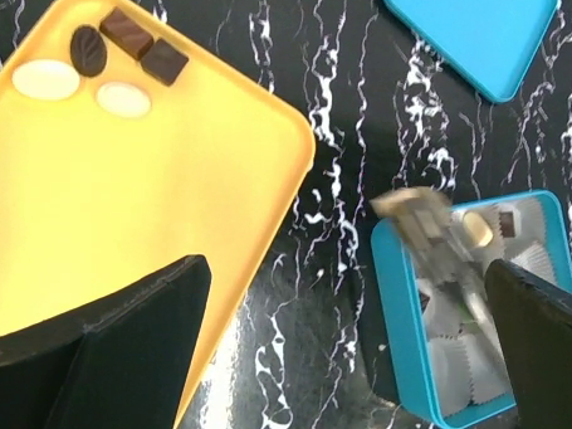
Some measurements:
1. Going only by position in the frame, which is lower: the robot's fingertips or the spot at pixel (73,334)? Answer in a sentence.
The spot at pixel (73,334) is lower in the frame.
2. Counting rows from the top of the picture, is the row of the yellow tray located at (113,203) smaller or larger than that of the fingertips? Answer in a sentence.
The row number is smaller for the yellow tray located at (113,203).
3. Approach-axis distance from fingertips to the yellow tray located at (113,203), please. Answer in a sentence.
The axial distance from the jaws to the yellow tray located at (113,203) is 6.0 in.
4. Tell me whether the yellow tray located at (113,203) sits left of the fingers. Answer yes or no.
yes
